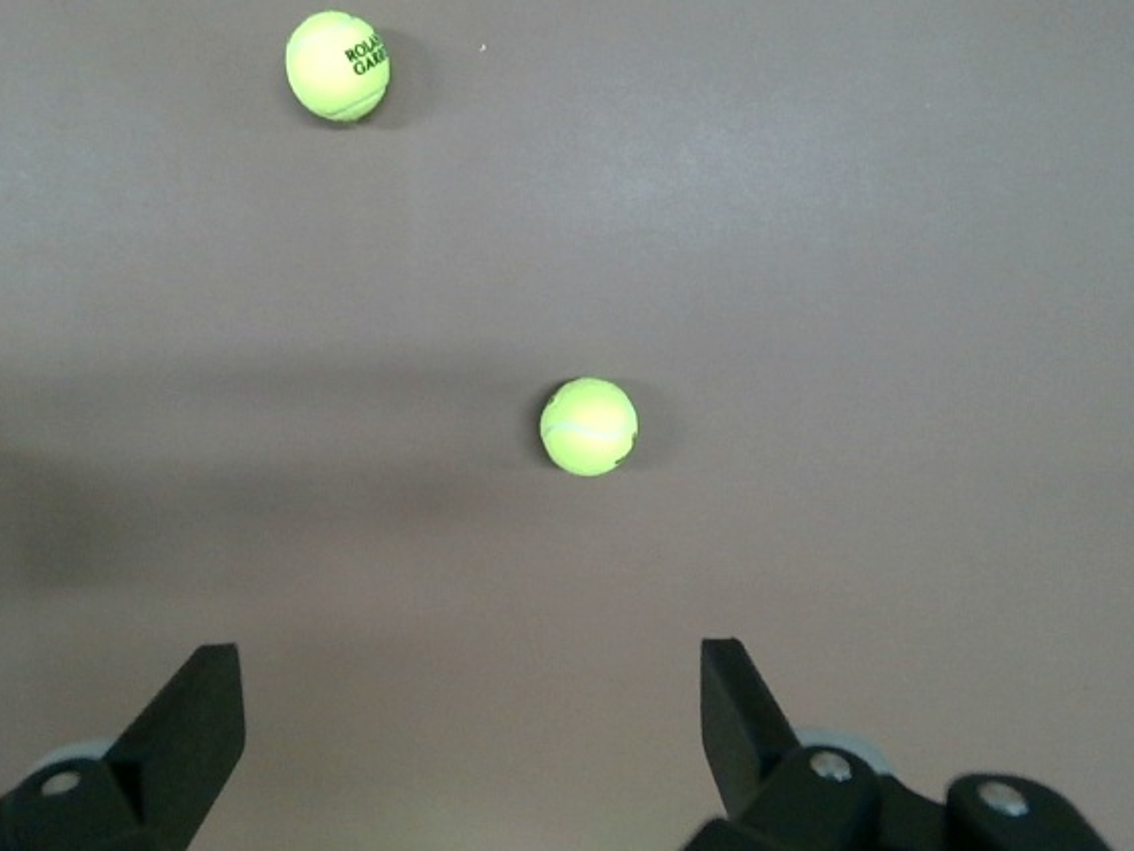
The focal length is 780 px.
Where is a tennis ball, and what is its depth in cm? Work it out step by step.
Pixel: (337, 59)
Endpoints: (336, 13), (336, 119)
Span in pixels = 119 - 13 = 106 px
Real span ≈ 6.6 cm
Depth = focal length · real span / span in pixels = 780 · 6.6 / 106 = 48.6 cm
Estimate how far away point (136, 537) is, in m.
0.614
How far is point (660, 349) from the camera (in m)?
0.577
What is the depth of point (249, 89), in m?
0.561
